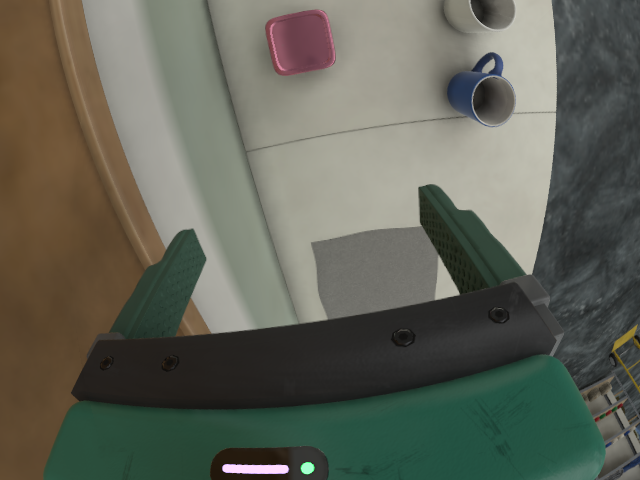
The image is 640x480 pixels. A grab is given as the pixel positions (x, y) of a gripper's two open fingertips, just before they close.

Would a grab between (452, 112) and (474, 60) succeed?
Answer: No

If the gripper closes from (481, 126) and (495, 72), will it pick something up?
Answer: Yes

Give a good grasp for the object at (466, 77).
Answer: [[477, 125], [489, 70]]

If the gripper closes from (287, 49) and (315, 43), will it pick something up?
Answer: No

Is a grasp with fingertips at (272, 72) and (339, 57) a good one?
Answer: Yes

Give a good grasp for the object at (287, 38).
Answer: [[266, 51], [336, 37]]

